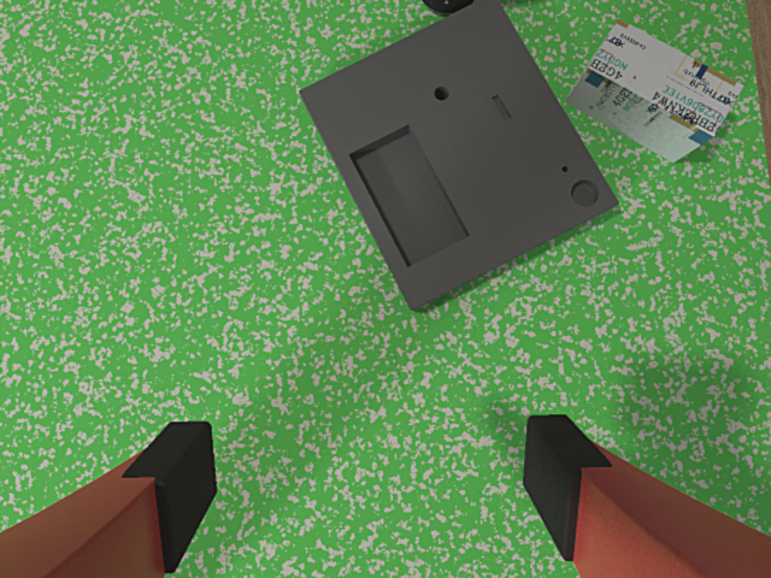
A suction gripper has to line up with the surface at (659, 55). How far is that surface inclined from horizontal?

0 degrees

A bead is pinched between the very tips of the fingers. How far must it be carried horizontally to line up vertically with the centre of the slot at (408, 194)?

0.139m

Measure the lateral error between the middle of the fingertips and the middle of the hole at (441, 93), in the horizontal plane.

0.224m

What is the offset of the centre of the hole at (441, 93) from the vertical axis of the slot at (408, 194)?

0.086m

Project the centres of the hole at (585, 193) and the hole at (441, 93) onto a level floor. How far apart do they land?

0.136m

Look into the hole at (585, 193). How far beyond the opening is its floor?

0.008m

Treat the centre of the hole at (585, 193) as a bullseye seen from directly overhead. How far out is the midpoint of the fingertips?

0.202m

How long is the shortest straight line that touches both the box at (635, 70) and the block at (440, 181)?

0.017m

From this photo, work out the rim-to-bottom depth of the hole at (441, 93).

0.017m

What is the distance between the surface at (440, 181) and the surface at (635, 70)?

0.159m

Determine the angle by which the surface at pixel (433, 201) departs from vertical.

90 degrees

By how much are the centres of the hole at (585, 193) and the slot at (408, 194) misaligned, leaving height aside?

0.135m

